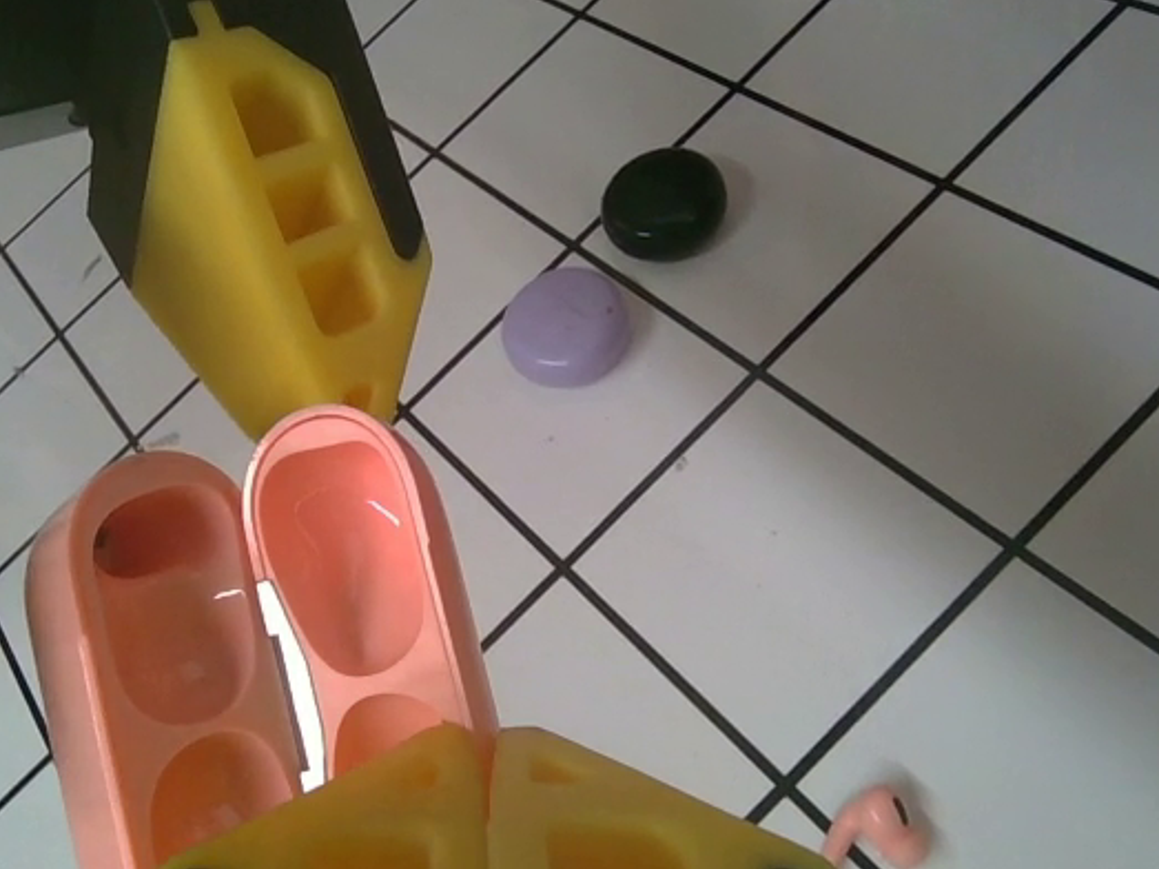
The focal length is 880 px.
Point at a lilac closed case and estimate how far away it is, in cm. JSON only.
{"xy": [570, 326], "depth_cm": 33.1}
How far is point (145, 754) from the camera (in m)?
0.087
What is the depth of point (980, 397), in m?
0.285
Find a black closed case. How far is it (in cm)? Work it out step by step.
Pixel: (665, 200)
Opposite edges: (601, 203), (725, 203)
Size in the image = 725 - 601 = 124 px
True size ≈ 4.8 cm
Depth = focal length · true size / size in the image = 880 · 4.8 / 124 = 34.1 cm
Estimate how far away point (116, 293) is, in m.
0.466
